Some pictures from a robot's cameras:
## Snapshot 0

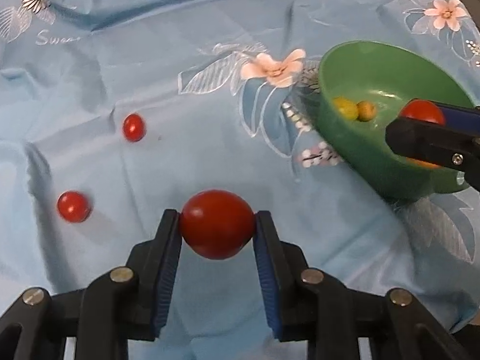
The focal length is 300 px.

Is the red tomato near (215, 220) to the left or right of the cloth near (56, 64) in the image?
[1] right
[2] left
[1]
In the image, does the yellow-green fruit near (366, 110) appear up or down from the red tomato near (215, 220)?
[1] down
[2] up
[2]
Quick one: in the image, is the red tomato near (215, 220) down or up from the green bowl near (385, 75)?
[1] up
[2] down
[2]
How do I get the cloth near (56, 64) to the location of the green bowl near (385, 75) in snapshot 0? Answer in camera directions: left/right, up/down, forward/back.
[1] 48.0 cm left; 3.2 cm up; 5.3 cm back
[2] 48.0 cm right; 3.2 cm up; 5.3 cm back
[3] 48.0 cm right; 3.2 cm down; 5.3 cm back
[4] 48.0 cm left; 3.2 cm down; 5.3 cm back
[3]
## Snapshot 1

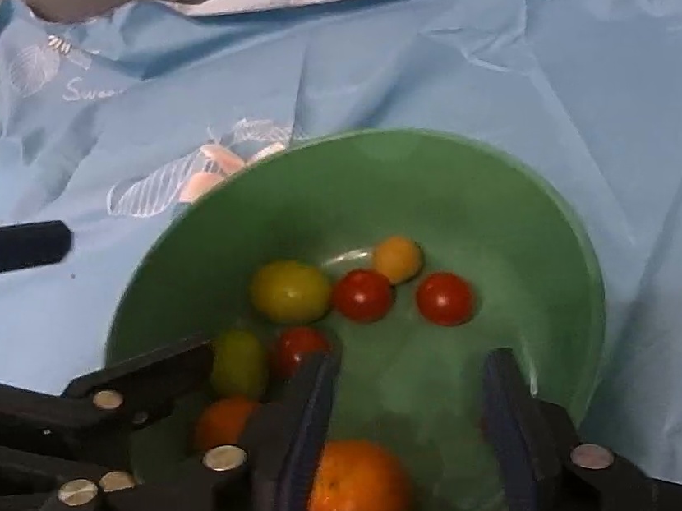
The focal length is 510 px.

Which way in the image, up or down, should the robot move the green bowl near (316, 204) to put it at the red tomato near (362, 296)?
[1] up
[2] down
[2]
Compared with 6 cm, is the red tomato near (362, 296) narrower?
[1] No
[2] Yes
[2]
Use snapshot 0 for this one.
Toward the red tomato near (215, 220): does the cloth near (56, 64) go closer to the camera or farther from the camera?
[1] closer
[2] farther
[1]
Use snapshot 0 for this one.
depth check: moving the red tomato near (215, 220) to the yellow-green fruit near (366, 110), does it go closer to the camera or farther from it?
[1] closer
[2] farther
[2]
